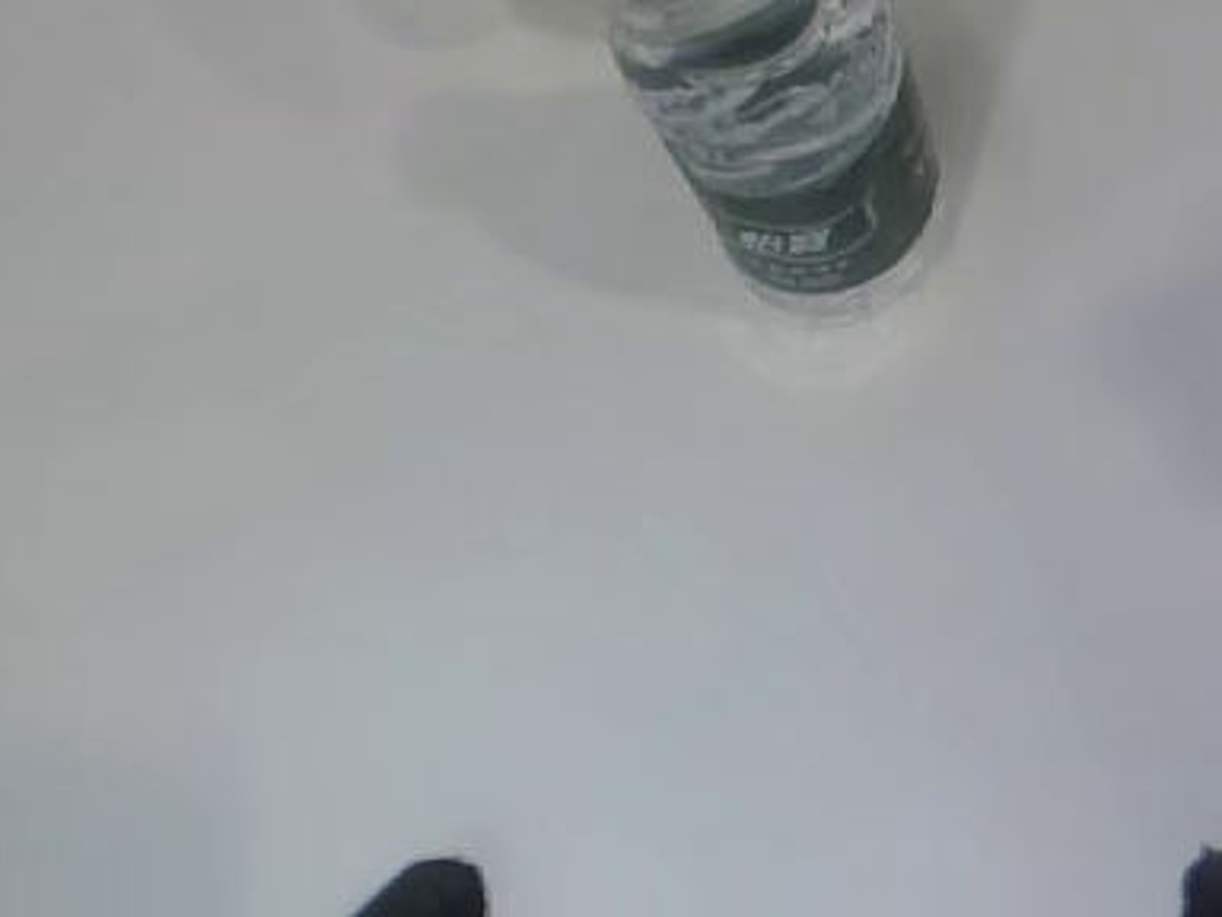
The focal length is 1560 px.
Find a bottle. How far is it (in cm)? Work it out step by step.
Location: (755, 46)
Opposite edges: (643, 108), (893, 24)
Span in pixels = sqrt((893 - 643)**2 + (108 - 24)**2) = 264 px
True span ~ 5.5 cm
Distance = focal length * true span / span in pixels = 1560 * 5.5 / 264 = 32.5 cm
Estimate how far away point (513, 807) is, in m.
0.411
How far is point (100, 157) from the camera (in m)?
0.494
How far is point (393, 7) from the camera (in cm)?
48.3
